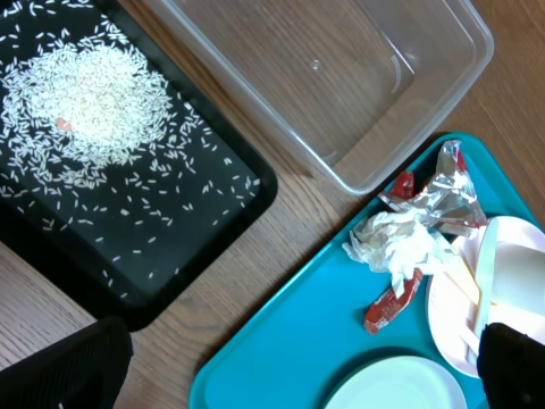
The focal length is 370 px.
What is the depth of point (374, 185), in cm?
28.1
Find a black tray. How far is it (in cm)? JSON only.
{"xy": [108, 284], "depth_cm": 32.5}
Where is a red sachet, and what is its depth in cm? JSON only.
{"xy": [378, 319], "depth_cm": 38.0}
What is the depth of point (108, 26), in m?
0.314
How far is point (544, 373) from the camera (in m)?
0.071
